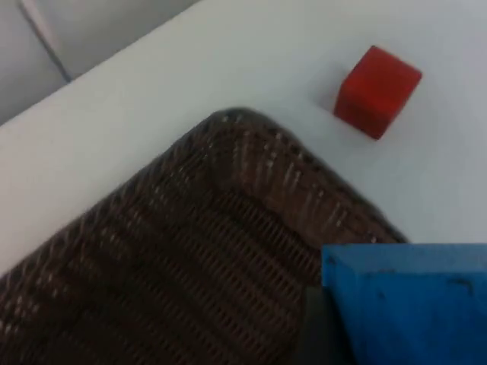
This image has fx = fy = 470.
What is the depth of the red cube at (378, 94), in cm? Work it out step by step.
True size ~ 5.0 cm
Endpoints: (348, 75), (401, 108)
Size in the image = sqrt((401 - 348)**2 + (108 - 75)**2) = 62 px
Depth = focal length * true size / size in the image = 470 * 5.0 / 62 = 37.9 cm
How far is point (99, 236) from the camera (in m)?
0.326
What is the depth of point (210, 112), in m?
0.430
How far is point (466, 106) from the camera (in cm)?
42.7
